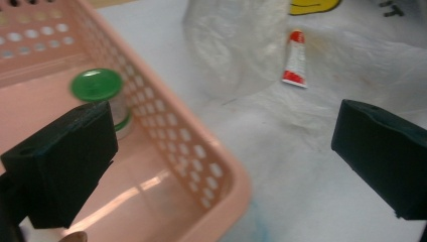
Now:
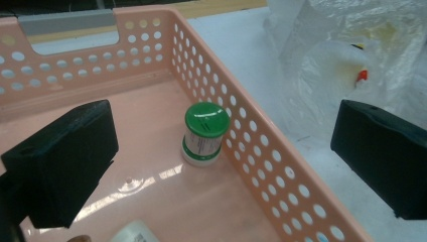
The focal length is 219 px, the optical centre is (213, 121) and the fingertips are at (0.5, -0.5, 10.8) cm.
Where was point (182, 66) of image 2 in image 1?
[91, 46]
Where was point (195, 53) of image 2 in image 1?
[96, 31]
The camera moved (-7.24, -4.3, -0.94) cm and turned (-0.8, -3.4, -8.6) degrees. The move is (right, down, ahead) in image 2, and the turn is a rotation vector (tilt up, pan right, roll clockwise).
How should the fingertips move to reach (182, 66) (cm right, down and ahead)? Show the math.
Same point in image 1: (91, 46)
Lens distortion: small
With the camera's turn undone = (91, 46) rotated by (0.8, 3.4, 8.6) degrees = (119, 29)
Disparity in x = 119 - 182 = -63 px
Pixels from centre = 119 - 213 = -94 px
Depth = (focal length * move right - pixels from centre * move ahead) / disparity = (219 * (-7.24) - (-94) * (-0.94)) / (-63) = (-1585.56 - 88.36) / (-63) = -1673.92 / (-63) = 26.6 cm
Right of the camera = (x - centre x) * depth / focal length = (182 - 213) * 26.6 / 219 = -3.8 cm
Down from the camera = (y - centre y) * depth / focal length = (66 - 121) * 26.6 / 219 = -6.7 cm
Offset = (right, down, depth) - fingertips = (-3.8, -6.7, 26.6) - (0.5, -0.5, 10.8) = (-4.3, -6.2, 15.8) cm
Is that point where the fingertips would close? no
